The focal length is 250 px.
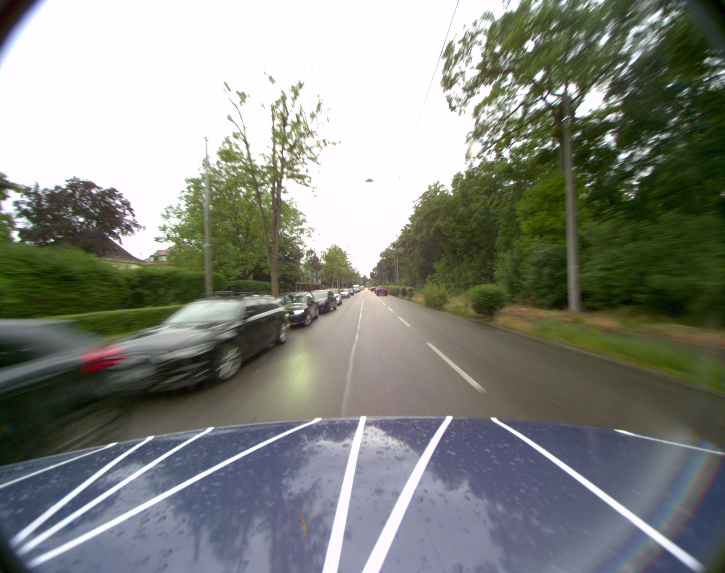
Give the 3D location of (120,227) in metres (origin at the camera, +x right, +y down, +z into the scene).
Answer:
(-37.29, -9.39, 39.01)

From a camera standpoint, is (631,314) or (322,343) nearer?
(322,343)

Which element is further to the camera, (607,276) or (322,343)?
(607,276)

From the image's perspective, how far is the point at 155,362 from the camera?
12.1 feet

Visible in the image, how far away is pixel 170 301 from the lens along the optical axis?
14954mm

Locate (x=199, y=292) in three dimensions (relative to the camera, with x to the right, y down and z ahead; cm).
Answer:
(-941, 19, 1455)

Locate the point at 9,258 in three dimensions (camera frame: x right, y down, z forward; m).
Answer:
(-13.98, -1.23, 10.05)

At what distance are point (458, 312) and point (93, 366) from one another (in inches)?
540

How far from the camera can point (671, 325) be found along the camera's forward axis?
834 cm

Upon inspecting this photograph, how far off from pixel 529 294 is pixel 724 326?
8168 mm

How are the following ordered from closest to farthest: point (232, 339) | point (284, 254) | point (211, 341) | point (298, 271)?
point (211, 341), point (232, 339), point (284, 254), point (298, 271)

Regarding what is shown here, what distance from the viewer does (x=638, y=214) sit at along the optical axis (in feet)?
50.3

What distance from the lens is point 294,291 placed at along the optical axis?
3121 centimetres

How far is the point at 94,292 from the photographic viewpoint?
12.5m

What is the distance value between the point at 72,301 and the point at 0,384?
14.0 m

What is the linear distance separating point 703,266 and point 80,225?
5567 cm

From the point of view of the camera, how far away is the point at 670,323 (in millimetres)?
9848

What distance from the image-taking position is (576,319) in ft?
36.9

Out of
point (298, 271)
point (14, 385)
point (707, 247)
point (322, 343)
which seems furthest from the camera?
point (298, 271)

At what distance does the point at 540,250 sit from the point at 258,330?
1653 cm

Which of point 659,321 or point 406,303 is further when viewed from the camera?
point 406,303

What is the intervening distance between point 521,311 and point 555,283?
2.38 m

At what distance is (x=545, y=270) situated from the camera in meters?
14.9
